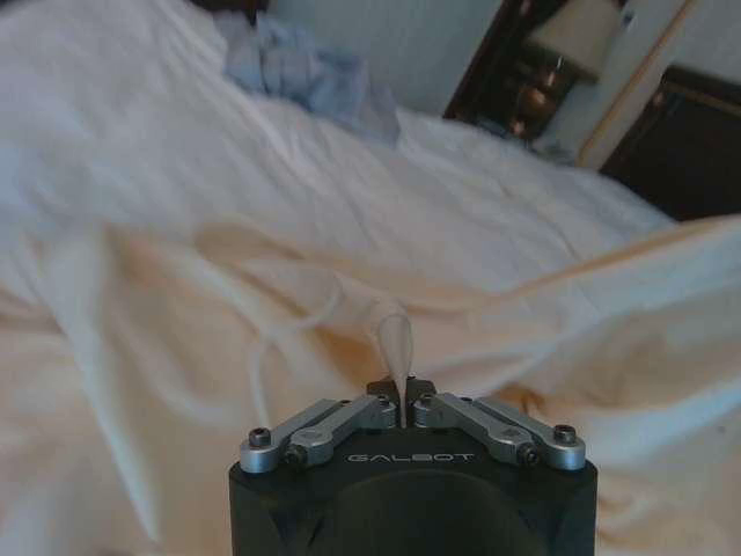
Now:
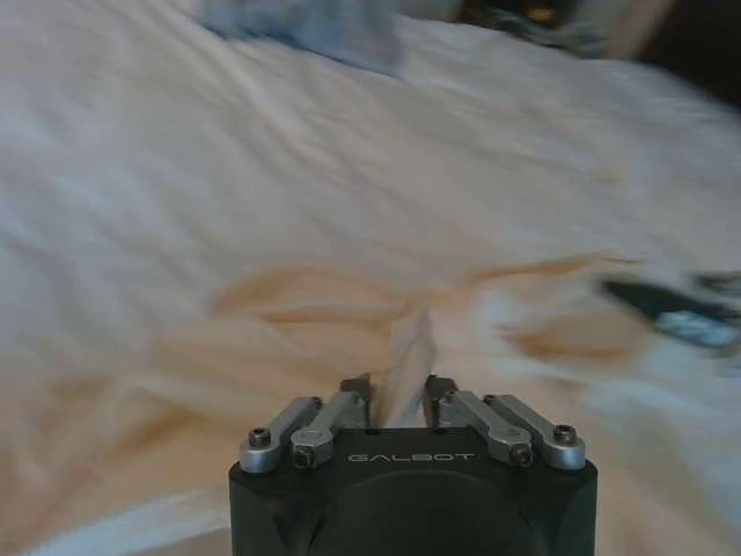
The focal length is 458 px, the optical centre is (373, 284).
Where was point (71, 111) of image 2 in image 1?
[103, 112]
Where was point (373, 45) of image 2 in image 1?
[376, 119]
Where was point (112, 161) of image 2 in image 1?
[137, 157]
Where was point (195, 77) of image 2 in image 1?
[217, 111]
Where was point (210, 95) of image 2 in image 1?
[230, 126]
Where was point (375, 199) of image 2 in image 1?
[374, 235]
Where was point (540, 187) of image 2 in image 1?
[521, 253]
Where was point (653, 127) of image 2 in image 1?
[619, 224]
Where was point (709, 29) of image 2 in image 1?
[661, 157]
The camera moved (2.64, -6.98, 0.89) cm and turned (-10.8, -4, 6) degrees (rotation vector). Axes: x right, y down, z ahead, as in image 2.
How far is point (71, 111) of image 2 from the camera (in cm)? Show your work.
In image 1: (103, 112)
Lens distortion: small
Without the rotation = (103, 112) rotated by (10.8, 4, -6) degrees = (102, 45)
Parallax in y = 45 - 111 = -66 px
Pixels from centre = 45 - 284 = -239 px
Depth = (focal length · move down - pixels from centre · move ahead) / parallax = (458 · (-6.98) - (-239) · 0.89) / (-66) = (-3196.84 - (-212.71)) / (-66) = -2984.13 / (-66) = 45.2 cm
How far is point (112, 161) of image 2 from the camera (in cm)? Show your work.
In image 1: (137, 157)
Lens distortion: small
Without the rotation = (137, 157) rotated by (10.8, 4, -6) degrees = (145, 90)
Parallax in y = 90 - 161 = -71 px
Pixels from centre = 90 - 284 = -194 px
Depth = (focal length · move down - pixels from centre · move ahead) / parallax = (458 · (-6.98) - (-194) · 0.89) / (-71) = (-3196.84 - (-172.66)) / (-71) = -3024.18 / (-71) = 42.6 cm
